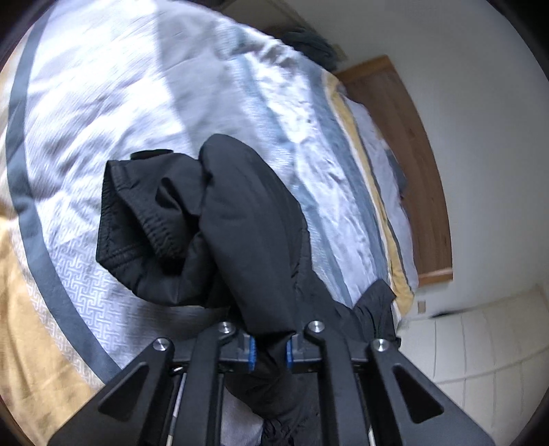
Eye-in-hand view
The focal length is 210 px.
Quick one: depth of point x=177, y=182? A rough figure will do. About 91 mm from the camera.
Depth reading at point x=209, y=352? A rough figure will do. The camera is 63 mm from point x=209, y=352.
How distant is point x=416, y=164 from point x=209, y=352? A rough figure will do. Close to 1660 mm.
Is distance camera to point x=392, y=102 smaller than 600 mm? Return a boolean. False
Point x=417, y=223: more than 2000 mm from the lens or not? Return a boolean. False
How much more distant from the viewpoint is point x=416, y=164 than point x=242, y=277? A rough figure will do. Close to 1137 mm.
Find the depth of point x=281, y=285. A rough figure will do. Depth: 88 mm.
